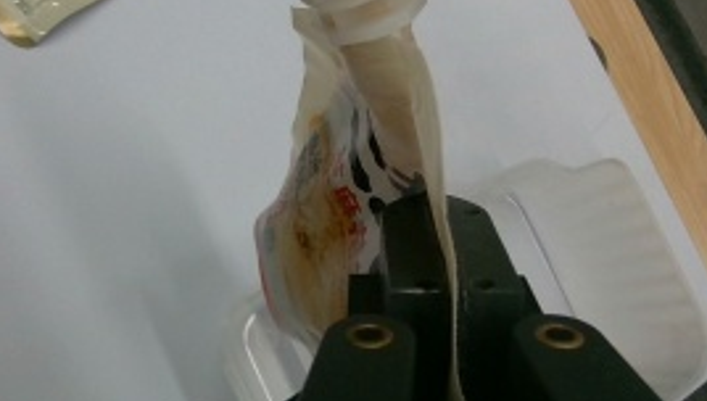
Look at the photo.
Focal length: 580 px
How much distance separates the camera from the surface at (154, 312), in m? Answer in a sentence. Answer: The depth of the surface at (154, 312) is 0.310 metres.
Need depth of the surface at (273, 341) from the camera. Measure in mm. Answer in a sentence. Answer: The range from the camera to the surface at (273, 341) is 319 millimetres.
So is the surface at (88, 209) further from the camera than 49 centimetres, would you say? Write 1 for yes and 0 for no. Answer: 0
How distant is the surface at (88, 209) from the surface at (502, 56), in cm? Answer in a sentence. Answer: The surface at (502, 56) and the surface at (88, 209) sit about 29.0 centimetres from each other.
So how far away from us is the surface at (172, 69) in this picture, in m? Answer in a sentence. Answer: In this image, the depth of the surface at (172, 69) is roughly 0.344 metres.
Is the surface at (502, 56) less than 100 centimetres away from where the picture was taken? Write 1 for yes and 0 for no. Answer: 1
